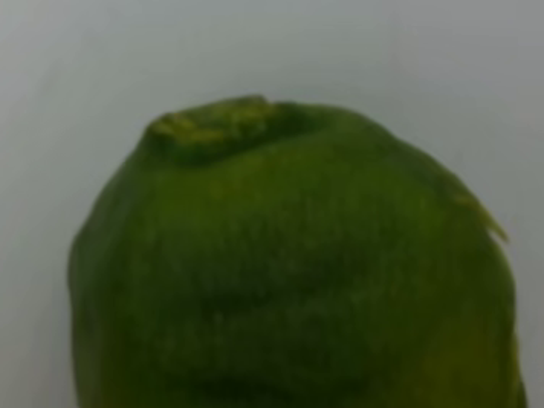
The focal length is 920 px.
Question: What is the distance between the camera and the spot at x=207, y=257 (m)?
Answer: 0.100 m

Question: What is the distance between the camera and the spot at x=379, y=26 (m)?
Answer: 0.157 m

Question: What is the distance between the camera and the spot at x=312, y=355 (m)?
Answer: 0.100 m

Question: What is the distance between the camera and the spot at x=541, y=138 (m)?
Answer: 0.166 m

Question: What is the distance between the camera and the spot at x=136, y=60 (m)?
Answer: 0.152 m

